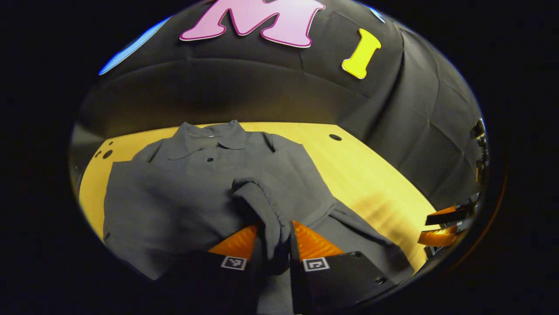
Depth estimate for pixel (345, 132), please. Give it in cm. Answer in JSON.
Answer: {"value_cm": 56.3}
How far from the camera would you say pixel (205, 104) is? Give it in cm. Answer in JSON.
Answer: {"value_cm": 34.8}
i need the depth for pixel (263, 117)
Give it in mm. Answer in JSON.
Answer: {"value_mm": 462}
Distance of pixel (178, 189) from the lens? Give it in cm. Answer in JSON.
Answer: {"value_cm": 18.5}
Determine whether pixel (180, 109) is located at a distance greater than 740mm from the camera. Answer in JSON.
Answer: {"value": false}
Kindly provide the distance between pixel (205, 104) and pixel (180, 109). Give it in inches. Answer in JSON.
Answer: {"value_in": 3.4}
